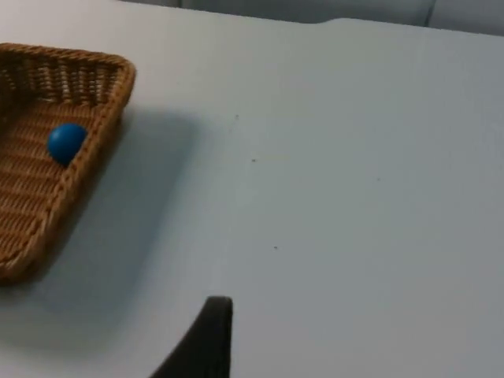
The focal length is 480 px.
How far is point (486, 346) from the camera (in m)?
0.393
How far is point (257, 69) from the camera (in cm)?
64.4
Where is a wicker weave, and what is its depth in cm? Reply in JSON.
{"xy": [51, 87], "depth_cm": 57.7}
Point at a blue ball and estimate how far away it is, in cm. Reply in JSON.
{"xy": [65, 139], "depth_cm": 48.5}
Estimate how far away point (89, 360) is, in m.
0.388
